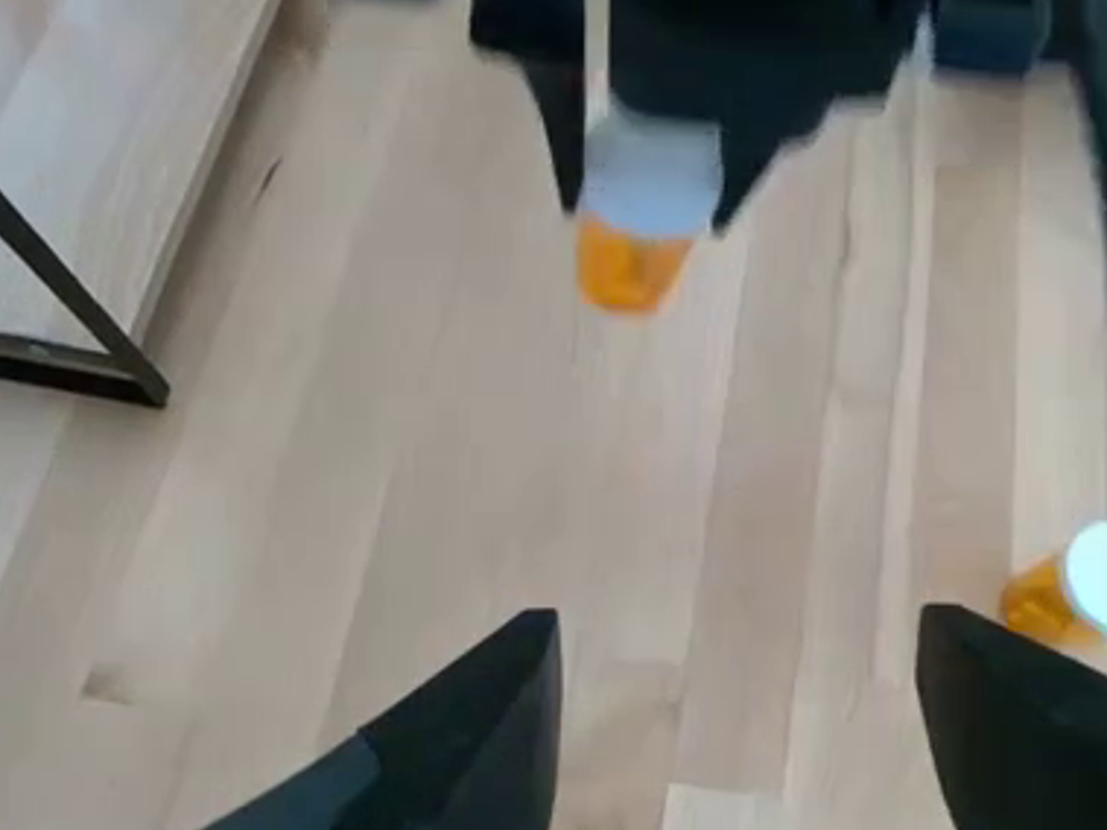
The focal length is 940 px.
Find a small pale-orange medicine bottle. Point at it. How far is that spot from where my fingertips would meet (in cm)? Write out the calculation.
Where the fingertips would meet: at (749, 655), depth: about 10.9 cm
Small pale-orange medicine bottle: at (652, 156), depth: about 28.8 cm
Forward = object depth - fingertip depth = 28.8 - 10.9 = 17.9 cm
Right of the fingertips: about -1.2 cm
Down from the fingertips: about -12.3 cm
Straight-line distance = sqrt(forward^2 + right^2 + down^2) = sqrt(17.9^2 + (-1.2)^2 + (-12.3)^2) = 21.8 cm
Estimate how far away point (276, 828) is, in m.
0.059
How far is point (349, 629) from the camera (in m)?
0.388
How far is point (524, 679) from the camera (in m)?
0.085
